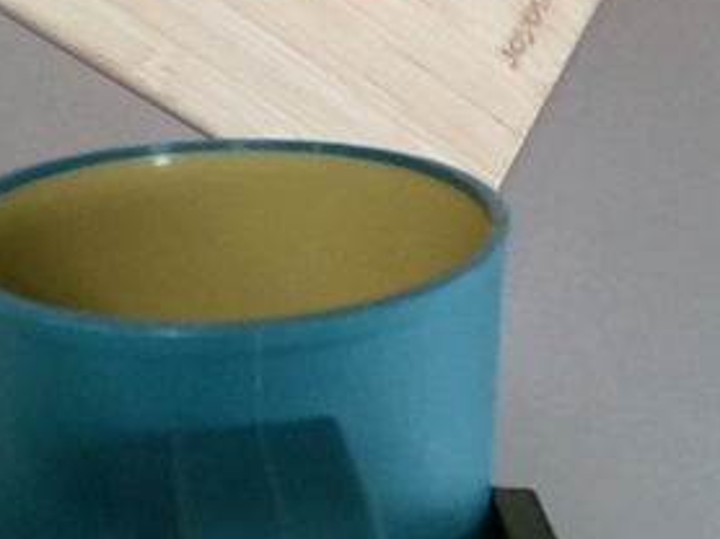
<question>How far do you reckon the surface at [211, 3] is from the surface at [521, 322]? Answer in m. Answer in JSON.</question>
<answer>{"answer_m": 0.189}</answer>
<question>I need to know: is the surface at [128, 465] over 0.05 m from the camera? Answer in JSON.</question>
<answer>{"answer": true}</answer>
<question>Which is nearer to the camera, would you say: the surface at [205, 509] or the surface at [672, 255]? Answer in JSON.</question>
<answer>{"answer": "surface at [205, 509]"}</answer>
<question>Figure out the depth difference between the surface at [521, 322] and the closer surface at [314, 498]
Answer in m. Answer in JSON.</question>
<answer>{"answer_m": 0.335}</answer>
